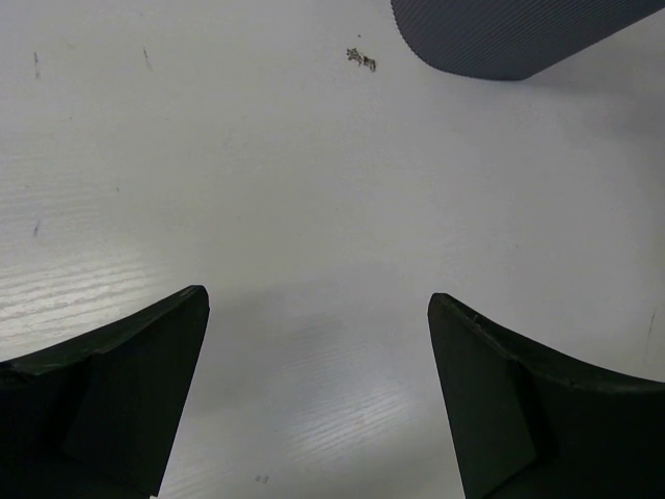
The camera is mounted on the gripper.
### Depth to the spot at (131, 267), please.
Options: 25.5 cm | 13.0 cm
25.5 cm

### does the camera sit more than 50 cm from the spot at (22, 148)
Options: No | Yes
No

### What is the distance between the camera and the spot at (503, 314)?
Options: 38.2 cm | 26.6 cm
38.2 cm

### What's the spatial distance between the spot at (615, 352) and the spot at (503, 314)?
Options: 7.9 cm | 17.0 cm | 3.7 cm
17.0 cm

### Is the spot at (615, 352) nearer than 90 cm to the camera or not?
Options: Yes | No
Yes

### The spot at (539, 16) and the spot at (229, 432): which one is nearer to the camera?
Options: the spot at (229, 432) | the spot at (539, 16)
the spot at (229, 432)

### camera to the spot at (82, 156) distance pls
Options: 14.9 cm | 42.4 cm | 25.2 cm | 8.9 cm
25.2 cm

